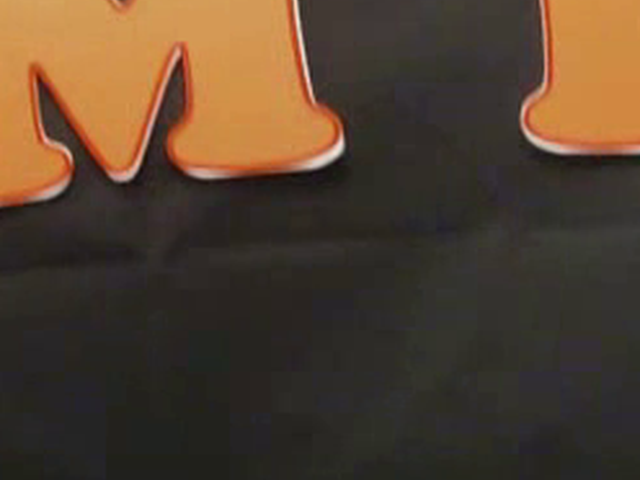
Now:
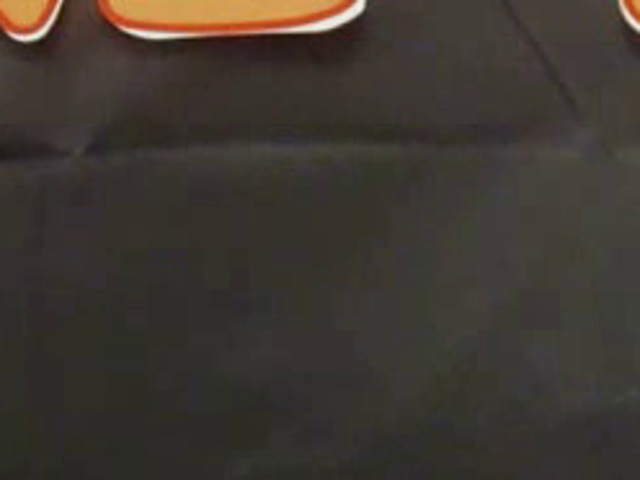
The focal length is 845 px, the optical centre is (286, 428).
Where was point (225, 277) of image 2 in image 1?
[265, 342]
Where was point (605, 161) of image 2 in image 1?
[524, 243]
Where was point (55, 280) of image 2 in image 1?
[146, 347]
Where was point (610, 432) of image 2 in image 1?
[555, 443]
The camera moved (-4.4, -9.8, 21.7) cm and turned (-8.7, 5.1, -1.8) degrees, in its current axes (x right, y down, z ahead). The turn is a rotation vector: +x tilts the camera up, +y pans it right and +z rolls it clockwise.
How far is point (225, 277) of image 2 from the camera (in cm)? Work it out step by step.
In image 1: (265, 342)
Lens distortion: too large to triangulate
Depth by eye ~ 54.5 cm
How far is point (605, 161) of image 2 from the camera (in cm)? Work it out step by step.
In image 1: (524, 243)
Lens distortion: too large to triangulate
Depth by eye ~ 48.3 cm
